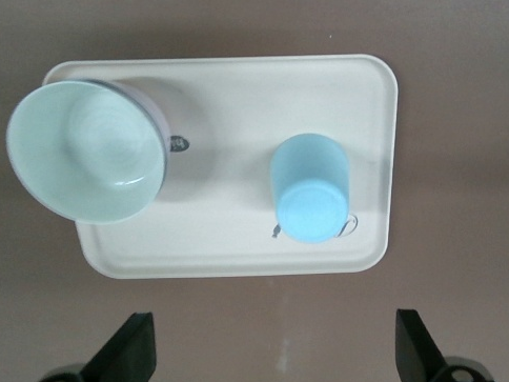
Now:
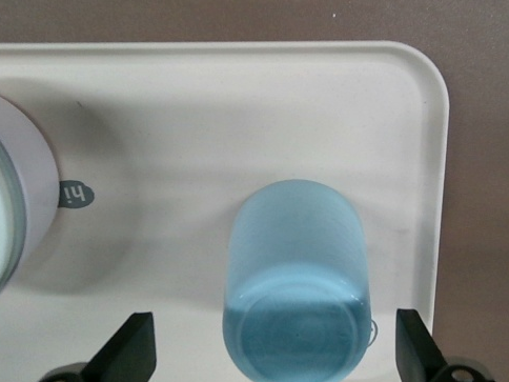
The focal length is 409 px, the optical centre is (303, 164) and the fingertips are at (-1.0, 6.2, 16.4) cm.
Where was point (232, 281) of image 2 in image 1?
[279, 188]
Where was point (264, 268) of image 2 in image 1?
[294, 182]
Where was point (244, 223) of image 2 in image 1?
[279, 159]
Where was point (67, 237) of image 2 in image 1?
[174, 169]
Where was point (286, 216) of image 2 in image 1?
[304, 155]
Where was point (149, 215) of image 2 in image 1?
[222, 155]
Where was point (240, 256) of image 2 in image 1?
[280, 176]
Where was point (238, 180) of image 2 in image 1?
[274, 134]
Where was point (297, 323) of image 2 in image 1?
[311, 208]
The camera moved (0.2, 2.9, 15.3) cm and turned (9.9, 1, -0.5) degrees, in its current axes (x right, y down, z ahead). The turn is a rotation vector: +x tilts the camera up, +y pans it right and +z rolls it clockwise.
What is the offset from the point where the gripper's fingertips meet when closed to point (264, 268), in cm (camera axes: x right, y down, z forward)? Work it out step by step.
Match in image 1: (294, 182)
Lens distortion: small
With the camera's turn undone = (294, 182) rotated by (-9.9, -1, 0.5) degrees = (286, 254)
Disparity in x = 286 − 264 = 22 px
Pixels from centre = 286 − 303 = -17 px
Depth = (focal length × move right − pixels from centre × move ahead) ÷ disparity = (409 × 0.2 − (-17) × 15.3) ÷ 22 = (81.8 − (-260.1)) ÷ 22 = 341.9 ÷ 22 = 15.5 cm
Right of the camera = (x − centre x) × depth ÷ focal length = (264 − 303) × 15.5 ÷ 409 = -1.5 cm
Down from the camera = (y − centre y) × depth ÷ focal length = (268 − 164) × 15.5 ÷ 409 = 3.9 cm
From the fingertips = (right, down, depth) − fingertips = (-1.5, 3.9, 15.5) − (-1.0, 6.2, 16.4) = (-0.5, -2.3, -0.9) cm
Would closing now pinch that exact spot? no
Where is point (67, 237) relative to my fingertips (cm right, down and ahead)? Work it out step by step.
Match in image 1: (174, 169)
Lens distortion: small
With the camera's turn undone = (174, 169) rotated by (-9.9, -1, 0.5) degrees = (163, 240)
Disparity in x = 163 − 67 = 96 px
Pixels from centre = 163 − 303 = -140 px
Depth = (focal length × move right − pixels from centre × move ahead) ÷ disparity = (409 × 0.2 − (-140) × 15.3) ÷ 96 = (81.8 − (-2142)) ÷ 96 = 2223.8 ÷ 96 = 23.2 cm
Right of the camera = (x − centre x) × depth ÷ focal length = (67 − 303) × 23.2 ÷ 409 = -13.4 cm
Down from the camera = (y − centre y) × depth ÷ focal length = (237 − 164) × 23.2 ÷ 409 = 4.1 cm
From the fingertips = (right, down, depth) − fingertips = (-13.4, 4.1, 23.2) − (-1.0, 6.2, 16.4) = (-12.4, -2.1, 6.8) cm
Would closing now pinch that exact spot? no
